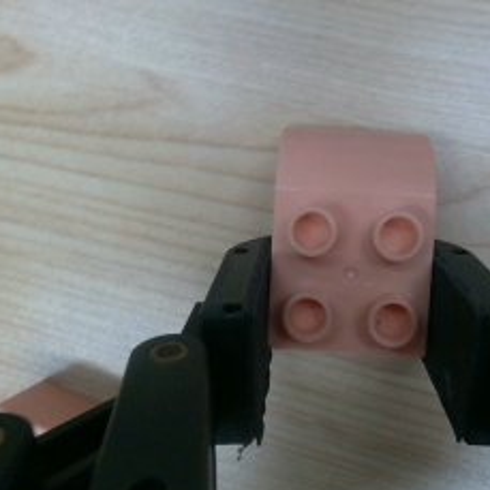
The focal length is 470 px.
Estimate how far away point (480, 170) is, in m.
0.108
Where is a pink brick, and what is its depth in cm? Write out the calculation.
Pixel: (356, 251)
Endpoints: (272, 236), (432, 245)
Span in pixels = sqrt((432 - 272)**2 + (245 - 236)**2) = 160 px
True span ~ 2.9 cm
Distance from the camera = focal length * true span / span in pixels = 470 * 2.9 / 160 = 8.5 cm
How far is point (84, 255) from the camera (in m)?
0.113
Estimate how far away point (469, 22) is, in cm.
10.7
